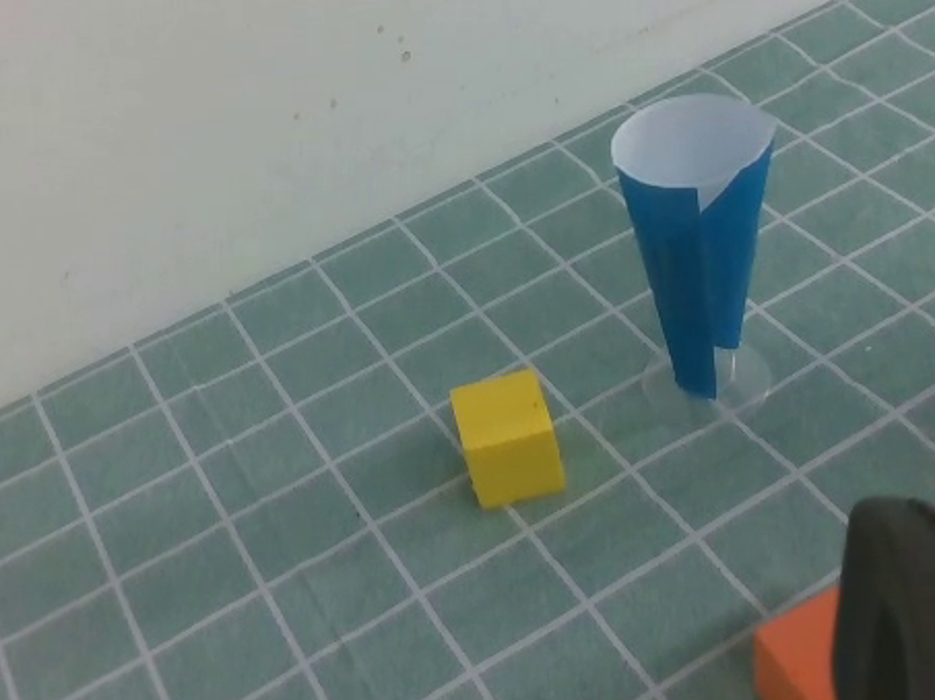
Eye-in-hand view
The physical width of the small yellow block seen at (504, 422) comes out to 3.4 centimetres.
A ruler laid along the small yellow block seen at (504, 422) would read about 4.9 centimetres.
